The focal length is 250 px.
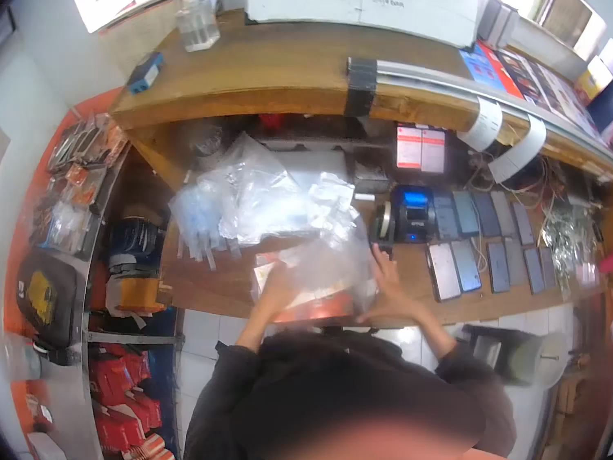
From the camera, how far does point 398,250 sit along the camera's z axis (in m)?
0.661

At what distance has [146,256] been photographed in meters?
1.274

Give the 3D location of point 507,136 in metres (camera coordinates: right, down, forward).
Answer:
(0.406, -0.191, 0.365)

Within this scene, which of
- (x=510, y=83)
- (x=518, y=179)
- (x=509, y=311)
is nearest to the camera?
(x=510, y=83)

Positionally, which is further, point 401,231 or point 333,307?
point 401,231

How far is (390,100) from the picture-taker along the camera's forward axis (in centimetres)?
37.0

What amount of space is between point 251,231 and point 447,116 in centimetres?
55.7

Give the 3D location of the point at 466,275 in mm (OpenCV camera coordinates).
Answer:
(462, 137, 619)

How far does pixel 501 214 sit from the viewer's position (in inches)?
26.79

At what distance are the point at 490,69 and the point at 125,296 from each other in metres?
1.916

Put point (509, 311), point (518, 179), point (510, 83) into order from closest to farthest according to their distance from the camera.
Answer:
point (510, 83)
point (509, 311)
point (518, 179)

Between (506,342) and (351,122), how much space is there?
122.2 cm

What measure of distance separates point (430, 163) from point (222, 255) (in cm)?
65.8

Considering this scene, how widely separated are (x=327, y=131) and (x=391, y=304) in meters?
0.548

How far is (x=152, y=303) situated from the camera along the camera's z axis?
4.097 ft

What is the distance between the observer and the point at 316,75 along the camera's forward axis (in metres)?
0.370

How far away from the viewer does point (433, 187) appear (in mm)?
731

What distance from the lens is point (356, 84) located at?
0.359 metres

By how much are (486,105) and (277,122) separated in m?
0.590

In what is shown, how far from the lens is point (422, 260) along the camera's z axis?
0.655m

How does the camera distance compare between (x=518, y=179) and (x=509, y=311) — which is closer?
(x=509, y=311)

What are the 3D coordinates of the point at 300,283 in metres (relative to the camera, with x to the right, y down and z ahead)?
(-0.013, 0.112, 0.522)

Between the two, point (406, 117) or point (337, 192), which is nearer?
point (406, 117)
